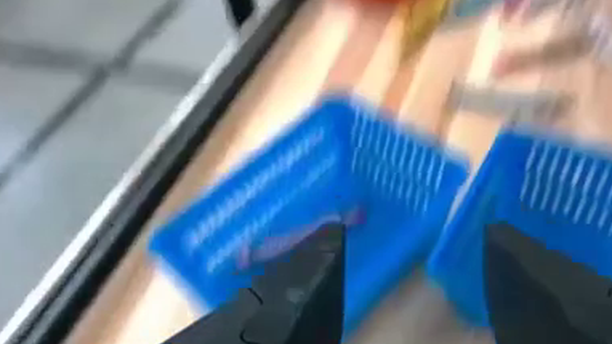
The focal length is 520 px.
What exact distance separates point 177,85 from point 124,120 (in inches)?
8.63

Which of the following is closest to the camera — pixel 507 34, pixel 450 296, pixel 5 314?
pixel 450 296

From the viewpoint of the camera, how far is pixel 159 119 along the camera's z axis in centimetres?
182.2

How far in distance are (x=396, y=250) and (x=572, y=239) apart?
0.379ft

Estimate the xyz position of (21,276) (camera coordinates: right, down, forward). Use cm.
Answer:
(-75.7, 27.9, 149.7)

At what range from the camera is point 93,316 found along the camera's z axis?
340 millimetres

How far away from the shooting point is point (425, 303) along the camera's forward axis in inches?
11.75

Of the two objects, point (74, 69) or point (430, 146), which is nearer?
point (430, 146)

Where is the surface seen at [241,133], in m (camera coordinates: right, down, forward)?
(-0.051, -0.031, 0.426)

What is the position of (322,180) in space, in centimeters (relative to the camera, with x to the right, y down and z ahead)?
(1.3, 0.6, 36.8)

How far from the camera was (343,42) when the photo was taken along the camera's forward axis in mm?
482

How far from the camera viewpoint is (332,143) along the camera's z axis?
0.363 meters

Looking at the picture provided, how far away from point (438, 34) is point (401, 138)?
18.5 cm

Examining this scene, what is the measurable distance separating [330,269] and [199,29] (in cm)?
220.2

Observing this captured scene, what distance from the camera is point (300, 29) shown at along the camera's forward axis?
50.6 centimetres

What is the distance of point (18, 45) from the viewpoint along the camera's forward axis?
7.713ft

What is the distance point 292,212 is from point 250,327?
0.293 m

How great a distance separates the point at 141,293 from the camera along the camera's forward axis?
0.343 m

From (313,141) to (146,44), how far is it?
1.980m

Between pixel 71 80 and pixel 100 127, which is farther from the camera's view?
pixel 71 80

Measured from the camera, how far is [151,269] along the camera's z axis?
354mm

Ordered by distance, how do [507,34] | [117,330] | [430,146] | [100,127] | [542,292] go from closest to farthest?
[542,292]
[430,146]
[117,330]
[507,34]
[100,127]

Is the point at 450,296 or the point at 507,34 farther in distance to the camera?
the point at 507,34
